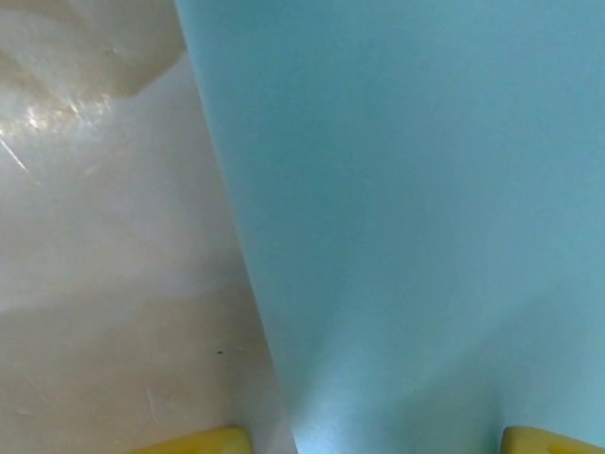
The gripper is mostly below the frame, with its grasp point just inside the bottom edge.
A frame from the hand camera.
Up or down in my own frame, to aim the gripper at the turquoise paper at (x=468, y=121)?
Up.

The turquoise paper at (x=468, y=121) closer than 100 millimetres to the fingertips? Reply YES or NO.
YES.

